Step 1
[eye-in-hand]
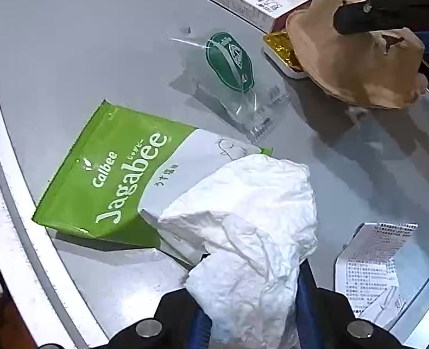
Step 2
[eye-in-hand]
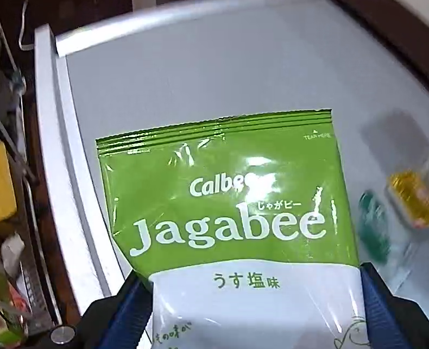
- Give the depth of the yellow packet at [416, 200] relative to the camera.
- 221 millimetres
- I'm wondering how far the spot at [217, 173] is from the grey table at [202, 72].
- 212 millimetres
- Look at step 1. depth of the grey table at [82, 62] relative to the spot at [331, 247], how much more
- 45 millimetres
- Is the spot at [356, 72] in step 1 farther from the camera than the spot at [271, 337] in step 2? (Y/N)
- Y
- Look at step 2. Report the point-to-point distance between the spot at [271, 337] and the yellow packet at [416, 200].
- 194 millimetres
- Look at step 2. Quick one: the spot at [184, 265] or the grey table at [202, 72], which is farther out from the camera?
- The grey table at [202, 72]
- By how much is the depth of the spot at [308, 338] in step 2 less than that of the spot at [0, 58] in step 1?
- 143 millimetres
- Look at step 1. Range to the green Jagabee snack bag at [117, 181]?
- 179 millimetres
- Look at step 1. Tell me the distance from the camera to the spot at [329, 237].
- 194 millimetres
